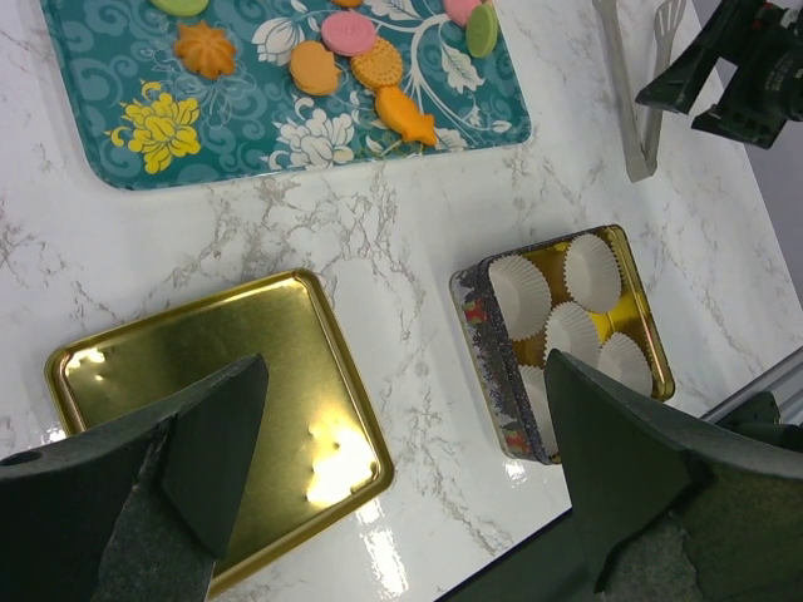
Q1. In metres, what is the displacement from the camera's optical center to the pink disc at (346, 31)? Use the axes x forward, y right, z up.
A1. (0.400, -0.051, 0.223)

